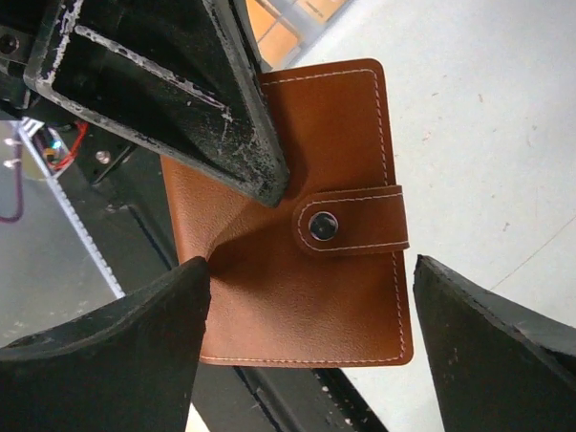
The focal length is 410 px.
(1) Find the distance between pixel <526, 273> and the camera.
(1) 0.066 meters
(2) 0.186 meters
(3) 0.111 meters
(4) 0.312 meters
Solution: (4) 0.312 meters
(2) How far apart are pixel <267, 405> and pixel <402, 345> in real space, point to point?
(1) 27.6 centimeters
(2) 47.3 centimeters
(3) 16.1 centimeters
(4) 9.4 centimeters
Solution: (1) 27.6 centimeters
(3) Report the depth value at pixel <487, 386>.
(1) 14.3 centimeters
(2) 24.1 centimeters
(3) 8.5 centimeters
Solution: (3) 8.5 centimeters
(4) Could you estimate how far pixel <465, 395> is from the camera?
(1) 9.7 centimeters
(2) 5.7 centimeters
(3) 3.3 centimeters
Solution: (1) 9.7 centimeters
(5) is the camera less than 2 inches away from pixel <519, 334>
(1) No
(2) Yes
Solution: (1) No
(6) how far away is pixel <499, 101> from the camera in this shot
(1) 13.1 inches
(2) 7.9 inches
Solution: (1) 13.1 inches
